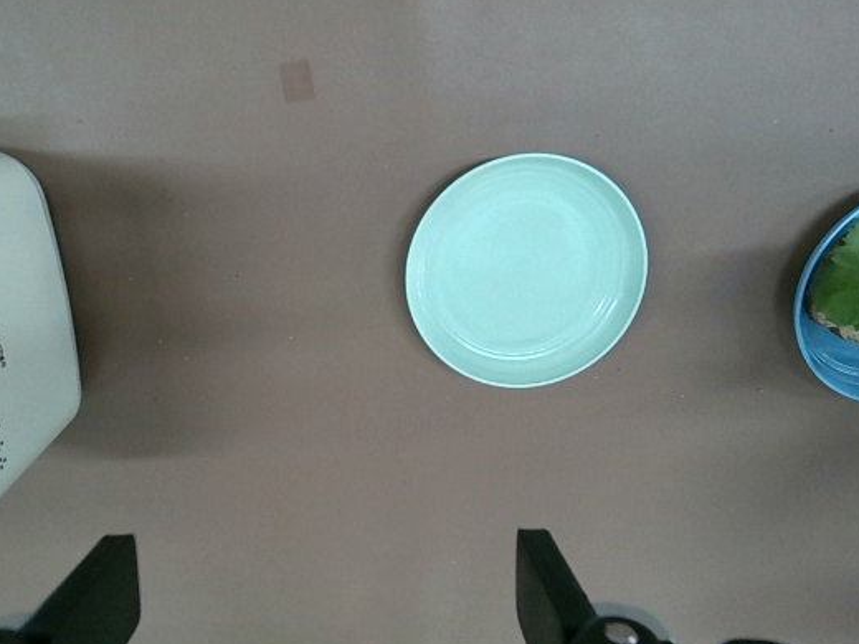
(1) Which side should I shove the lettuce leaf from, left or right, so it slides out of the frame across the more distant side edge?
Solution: Right
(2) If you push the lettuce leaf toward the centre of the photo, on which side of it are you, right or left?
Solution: Right
